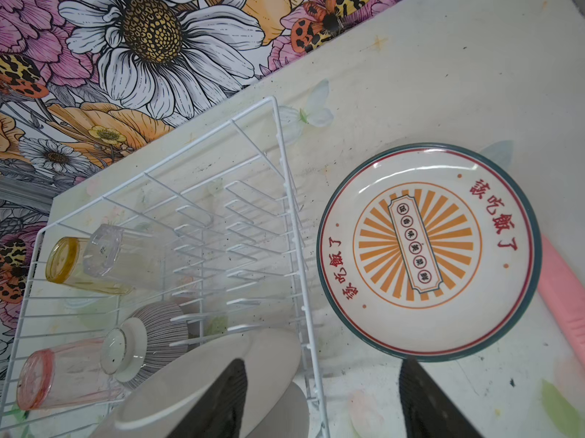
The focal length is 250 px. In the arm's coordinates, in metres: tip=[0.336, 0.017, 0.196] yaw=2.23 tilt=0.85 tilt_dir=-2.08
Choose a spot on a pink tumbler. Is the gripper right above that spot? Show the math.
Pink tumbler: pixel (62, 376)
Going straight down, the gripper lands at: (387, 336)
Gap right in the picture ≈ -0.386 m
Gap up in the picture ≈ -0.050 m
Picture right, in the arm's axes = (cos(yaw), sin(yaw)) = (cos(2.23), sin(2.23)) = (-0.612, 0.790)
Picture up, in the arm's axes = (-sin(yaw), cos(yaw)) = (-0.790, -0.612)
Move = gap right * picture right + gap up * picture up = -0.386 * (-0.612, 0.790) + (-0.050) * (-0.790, -0.612) = (0.276, -0.274) m
New position = tip + move = (0.336, 0.017) + (0.276, -0.274) = (0.612, -0.257) m
Length of the move = sqrt(0.276^2 + (-0.274)^2) = 0.389 m
Lined up (within 0.02 m)? 0.389 >= 0.02, so no
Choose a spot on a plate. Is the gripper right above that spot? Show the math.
Plate: pixel (430, 239)
Going straight down, the gripper lands at: (387, 336)
Gap right in the picture ≈ 0.048 m
Gap up in the picture ≈ 0.084 m
Picture right, in the arm's axes = (cos(yaw), sin(yaw)) = (cos(2.23), sin(2.23)) = (-0.612, 0.790)
Picture up, in the arm's axes = (-sin(yaw), cos(yaw)) = (-0.790, -0.612)
Move = gap right * picture right + gap up * picture up = 0.048 * (-0.612, 0.790) + 0.084 * (-0.790, -0.612) = (-0.096, -0.013) m
New position = tip + move = (0.336, 0.017) + (-0.096, -0.013) = (0.240, 0.004) m
Length of the move = sqrt((-0.096)^2 + (-0.013)^2) = 0.097 m
Lined up (within 0.02 m)? 0.097 >= 0.02, so no
